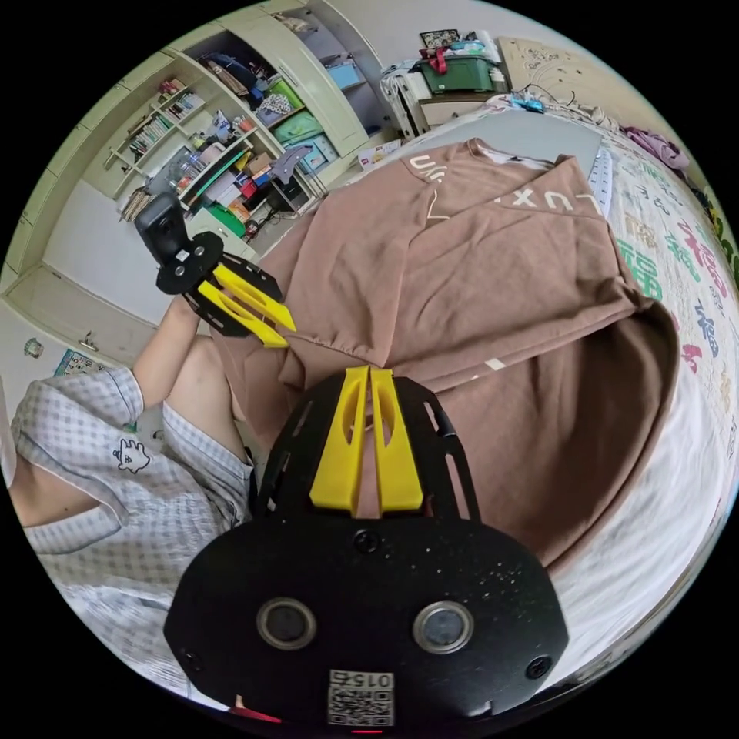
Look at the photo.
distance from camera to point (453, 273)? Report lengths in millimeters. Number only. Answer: 307
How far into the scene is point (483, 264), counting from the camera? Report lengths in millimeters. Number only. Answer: 290
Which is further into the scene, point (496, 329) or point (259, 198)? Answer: point (259, 198)
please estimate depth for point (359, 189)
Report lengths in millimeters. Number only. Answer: 476
